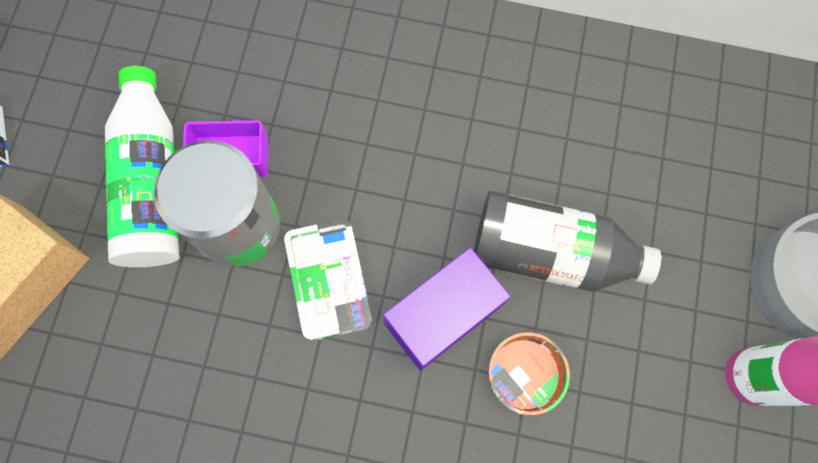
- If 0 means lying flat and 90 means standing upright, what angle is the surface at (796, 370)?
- About 69 degrees.
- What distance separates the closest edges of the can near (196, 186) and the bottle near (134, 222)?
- About 8mm.
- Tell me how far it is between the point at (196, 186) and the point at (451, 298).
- About 204mm.
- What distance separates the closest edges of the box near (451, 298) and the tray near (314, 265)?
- About 11mm.
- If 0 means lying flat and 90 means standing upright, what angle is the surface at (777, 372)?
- About 90 degrees.
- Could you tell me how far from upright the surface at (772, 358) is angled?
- About 0 degrees.
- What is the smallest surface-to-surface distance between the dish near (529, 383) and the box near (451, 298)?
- About 23mm.
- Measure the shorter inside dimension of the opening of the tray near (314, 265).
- About 48mm.
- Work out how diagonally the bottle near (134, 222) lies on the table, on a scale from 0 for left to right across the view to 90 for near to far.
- About 82 degrees.
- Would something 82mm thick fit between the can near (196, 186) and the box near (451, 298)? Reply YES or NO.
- YES.
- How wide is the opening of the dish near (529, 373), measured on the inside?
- About 60mm.
